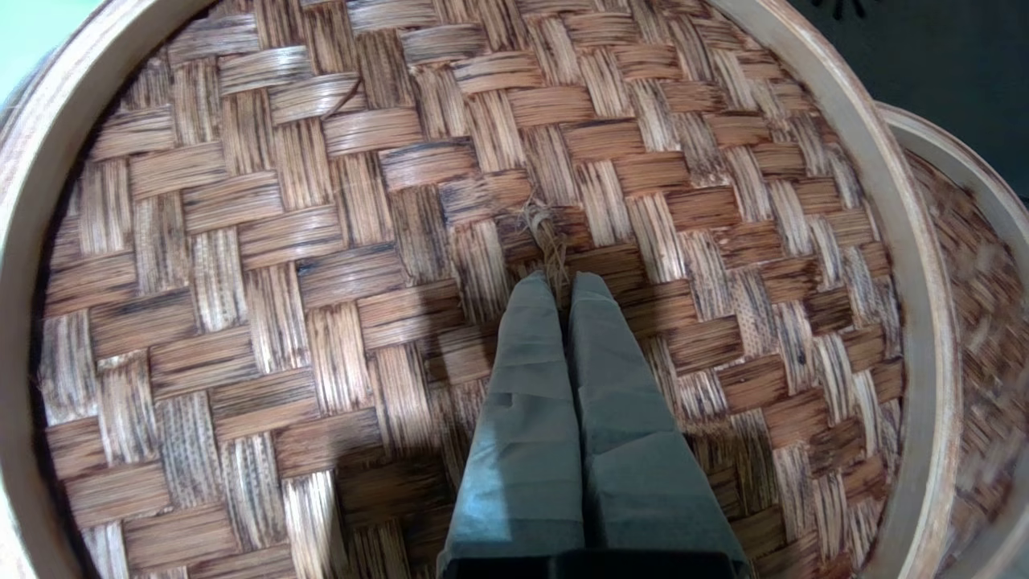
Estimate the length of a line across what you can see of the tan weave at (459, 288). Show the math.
Physical span ≈ 25.1 cm
Endpoints: (45, 289), (891, 287)
Span in pixels = √((891 - 45)² + (289 - 287)²) = 846 px
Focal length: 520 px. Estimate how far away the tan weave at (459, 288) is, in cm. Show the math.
Depth = focal length · physical span / span in pixels = 520 · 25.1 / 846 = 15.4 cm
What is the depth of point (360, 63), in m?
0.15
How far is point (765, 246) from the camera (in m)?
0.17
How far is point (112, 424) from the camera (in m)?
0.13
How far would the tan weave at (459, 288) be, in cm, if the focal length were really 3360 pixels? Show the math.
Depth = focal length · physical span / span in pixels = 3360 · 25.1 / 846 = 99.7 cm
